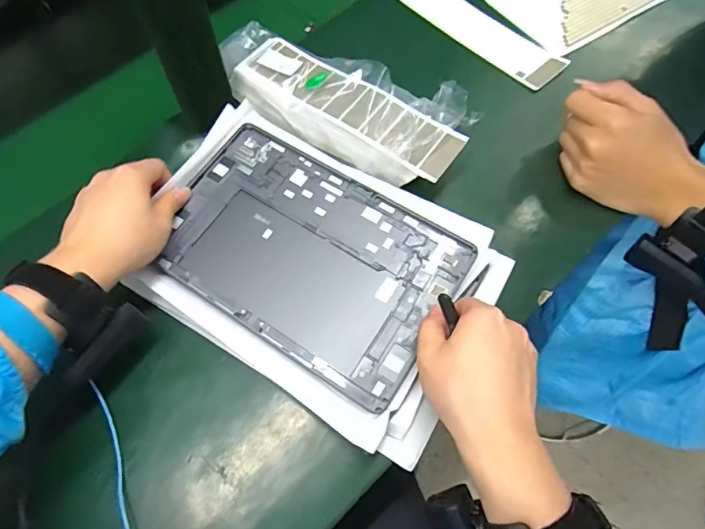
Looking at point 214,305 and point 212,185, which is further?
point 212,185

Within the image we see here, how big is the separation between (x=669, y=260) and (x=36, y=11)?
0.795m

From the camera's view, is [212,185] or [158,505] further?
[212,185]

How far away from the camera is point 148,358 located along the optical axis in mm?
387

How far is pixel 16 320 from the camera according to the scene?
282mm

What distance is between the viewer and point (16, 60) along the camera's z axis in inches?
23.77

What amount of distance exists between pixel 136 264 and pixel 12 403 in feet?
0.414

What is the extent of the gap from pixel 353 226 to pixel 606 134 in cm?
22.8

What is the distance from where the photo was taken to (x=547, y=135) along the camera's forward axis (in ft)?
1.622

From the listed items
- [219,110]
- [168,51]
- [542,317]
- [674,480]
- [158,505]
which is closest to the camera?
[158,505]

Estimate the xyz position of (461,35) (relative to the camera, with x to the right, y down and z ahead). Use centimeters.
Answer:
(12.6, -26.9, 56.4)

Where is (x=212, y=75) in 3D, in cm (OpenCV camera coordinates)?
(-13.1, -17.6, 43.3)

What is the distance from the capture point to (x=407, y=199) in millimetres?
435

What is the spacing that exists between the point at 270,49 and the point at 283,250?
8.68 inches

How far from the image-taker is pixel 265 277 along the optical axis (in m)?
0.402

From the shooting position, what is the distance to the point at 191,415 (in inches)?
14.76

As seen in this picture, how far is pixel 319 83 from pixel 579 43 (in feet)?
1.027

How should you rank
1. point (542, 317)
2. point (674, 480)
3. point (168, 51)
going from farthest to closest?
point (674, 480) → point (542, 317) → point (168, 51)

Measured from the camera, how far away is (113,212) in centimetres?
34.4

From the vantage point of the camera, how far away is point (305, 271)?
40.6 centimetres

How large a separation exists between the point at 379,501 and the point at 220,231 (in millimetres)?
312

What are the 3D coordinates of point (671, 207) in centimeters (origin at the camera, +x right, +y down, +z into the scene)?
(27.8, -5.0, 43.5)

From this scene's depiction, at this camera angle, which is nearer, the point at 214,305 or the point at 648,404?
the point at 214,305
